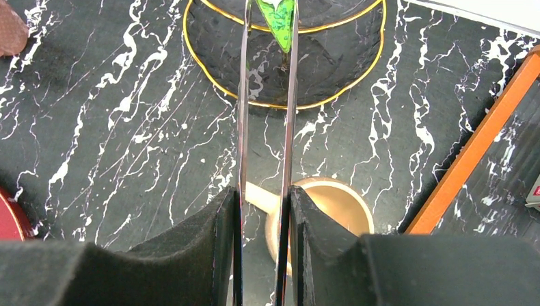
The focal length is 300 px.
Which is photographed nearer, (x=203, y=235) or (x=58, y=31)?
(x=203, y=235)

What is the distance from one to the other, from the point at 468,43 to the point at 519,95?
0.091 meters

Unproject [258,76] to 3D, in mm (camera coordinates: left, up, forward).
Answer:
(14, 95, 371)

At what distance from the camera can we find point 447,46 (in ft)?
1.232

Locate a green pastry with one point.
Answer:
(280,14)

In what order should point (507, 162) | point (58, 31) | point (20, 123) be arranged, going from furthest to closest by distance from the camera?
point (58, 31) > point (20, 123) > point (507, 162)

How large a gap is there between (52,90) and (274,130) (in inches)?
11.10

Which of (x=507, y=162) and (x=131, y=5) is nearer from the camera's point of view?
(x=507, y=162)

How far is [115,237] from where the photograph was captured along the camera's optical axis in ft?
1.105

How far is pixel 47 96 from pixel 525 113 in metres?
0.584

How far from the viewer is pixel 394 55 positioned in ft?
1.229

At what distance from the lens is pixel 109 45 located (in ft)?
1.269

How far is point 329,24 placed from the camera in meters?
0.233

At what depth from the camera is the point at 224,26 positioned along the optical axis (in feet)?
1.258

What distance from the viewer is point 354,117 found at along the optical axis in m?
0.359

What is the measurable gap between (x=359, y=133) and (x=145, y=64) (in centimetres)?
28.2

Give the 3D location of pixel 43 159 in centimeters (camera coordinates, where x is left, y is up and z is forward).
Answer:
(27.0, -0.7, 35.8)

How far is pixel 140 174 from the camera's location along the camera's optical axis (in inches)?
13.82
